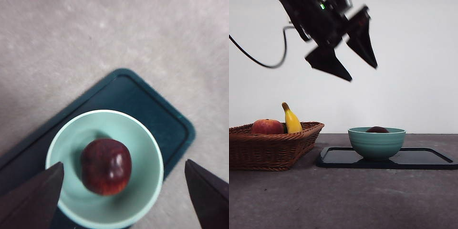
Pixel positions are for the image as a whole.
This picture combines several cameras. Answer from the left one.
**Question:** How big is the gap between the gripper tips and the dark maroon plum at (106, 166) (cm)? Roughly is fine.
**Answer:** Approximately 11 cm.

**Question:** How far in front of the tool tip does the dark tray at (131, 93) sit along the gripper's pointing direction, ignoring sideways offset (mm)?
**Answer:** Approximately 220 mm.

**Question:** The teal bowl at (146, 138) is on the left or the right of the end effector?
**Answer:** Right.

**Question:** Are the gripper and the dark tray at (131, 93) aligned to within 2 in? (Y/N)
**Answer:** Y.

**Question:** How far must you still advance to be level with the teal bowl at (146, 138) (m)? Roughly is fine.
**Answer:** Approximately 0.13 m.

